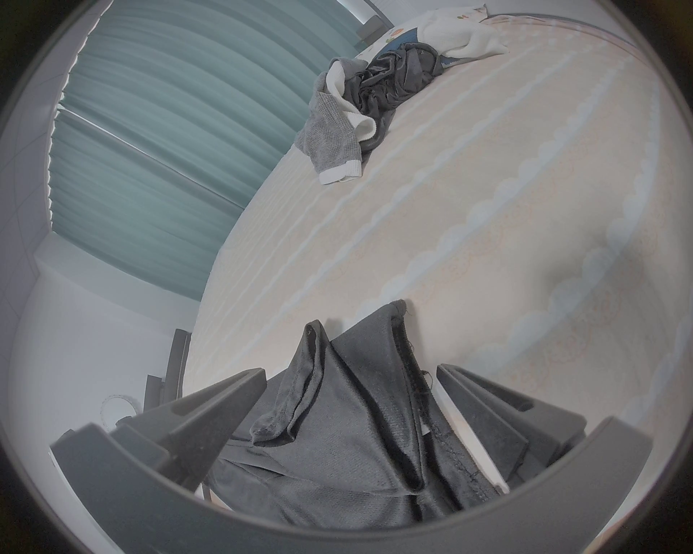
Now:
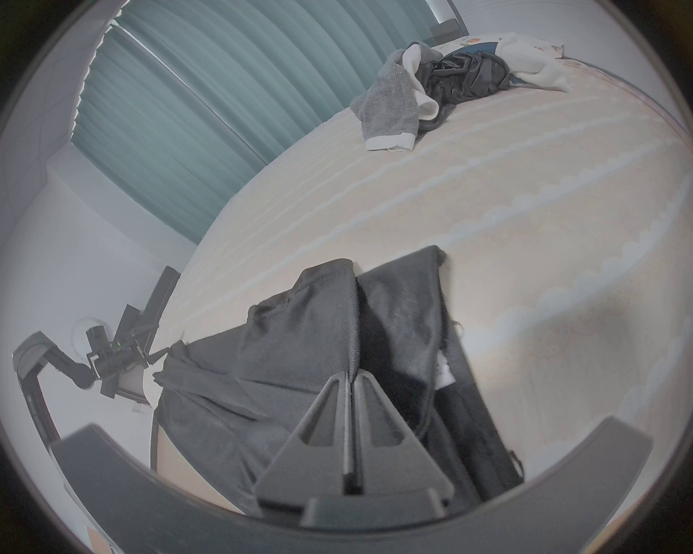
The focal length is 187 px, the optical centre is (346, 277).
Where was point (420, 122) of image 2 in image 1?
[361, 144]
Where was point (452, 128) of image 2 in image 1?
[394, 139]
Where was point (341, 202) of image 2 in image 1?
[308, 251]
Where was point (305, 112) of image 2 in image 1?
[265, 150]
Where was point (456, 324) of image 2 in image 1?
[425, 373]
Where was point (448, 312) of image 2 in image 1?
[417, 363]
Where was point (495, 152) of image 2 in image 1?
[441, 157]
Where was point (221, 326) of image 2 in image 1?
hidden
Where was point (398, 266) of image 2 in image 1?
[360, 326]
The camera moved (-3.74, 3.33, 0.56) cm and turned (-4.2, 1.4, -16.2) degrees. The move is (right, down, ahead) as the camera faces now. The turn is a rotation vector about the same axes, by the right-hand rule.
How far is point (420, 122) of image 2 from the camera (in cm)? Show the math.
Match in image 1: (361, 144)
Lens distortion: too large to triangulate
Depth ≈ 22.1 cm
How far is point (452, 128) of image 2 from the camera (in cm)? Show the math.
Match in image 1: (394, 139)
Lens distortion: too large to triangulate
Depth ≈ 20.4 cm
